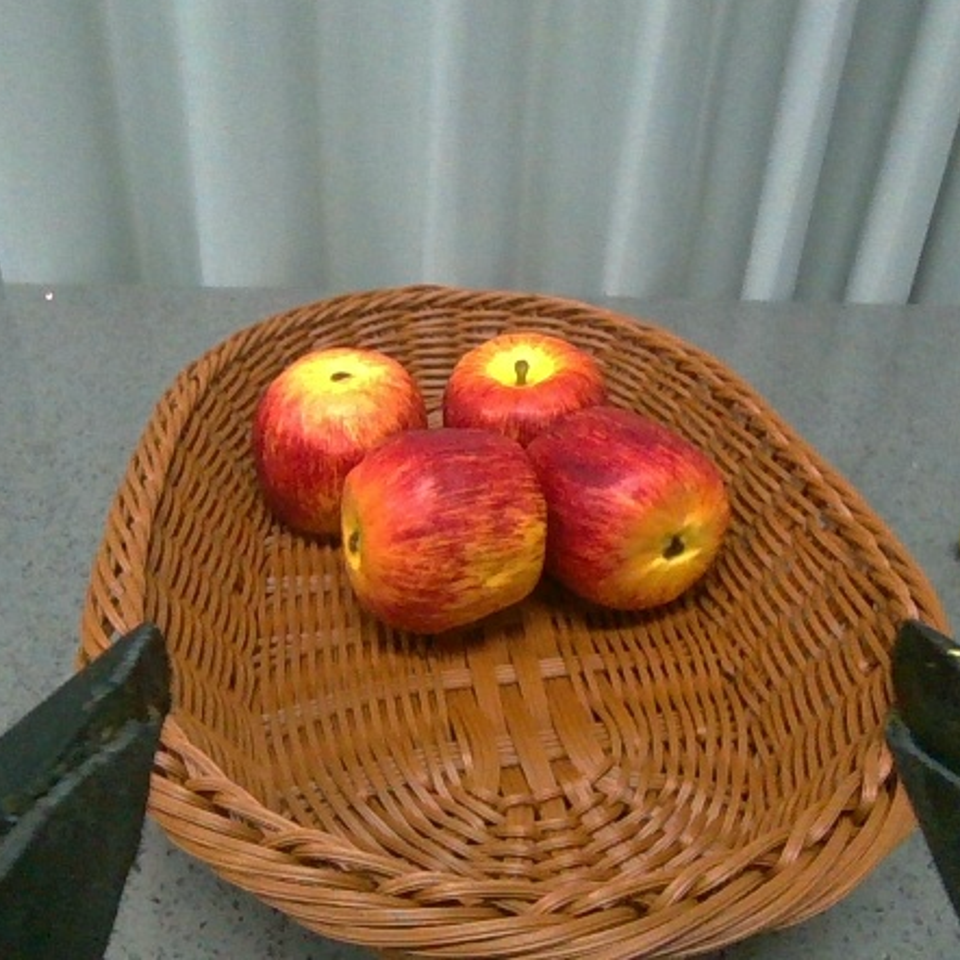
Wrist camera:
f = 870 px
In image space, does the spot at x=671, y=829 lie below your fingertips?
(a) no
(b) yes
(b) yes

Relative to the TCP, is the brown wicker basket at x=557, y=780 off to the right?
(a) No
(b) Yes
(b) Yes

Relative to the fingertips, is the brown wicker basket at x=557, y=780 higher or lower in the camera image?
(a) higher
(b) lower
(b) lower

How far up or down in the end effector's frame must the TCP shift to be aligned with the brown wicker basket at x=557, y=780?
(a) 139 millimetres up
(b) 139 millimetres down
(b) 139 millimetres down

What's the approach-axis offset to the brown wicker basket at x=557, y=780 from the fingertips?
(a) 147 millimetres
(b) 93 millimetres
(b) 93 millimetres

